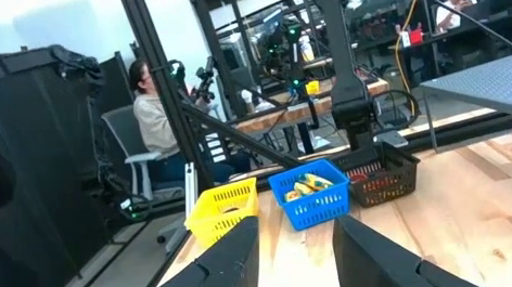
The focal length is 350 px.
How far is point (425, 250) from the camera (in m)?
0.414
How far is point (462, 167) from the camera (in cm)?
58.5
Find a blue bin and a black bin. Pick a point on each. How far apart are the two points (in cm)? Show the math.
Blue bin: at (317, 208), depth ≈ 54.3 cm
Black bin: at (382, 175), depth ≈ 53.9 cm
Offset across the image ≈ 11.1 cm
Depth offset = 54.3 - 53.9 = 0.4 cm
Total distance = sqrt(offset across the image^2 + depth offset^2) = sqrt(11.1^2 + 0.4^2) = 11.1 cm
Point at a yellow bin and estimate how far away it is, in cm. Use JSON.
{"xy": [227, 203], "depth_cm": 70.5}
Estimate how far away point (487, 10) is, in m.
3.600
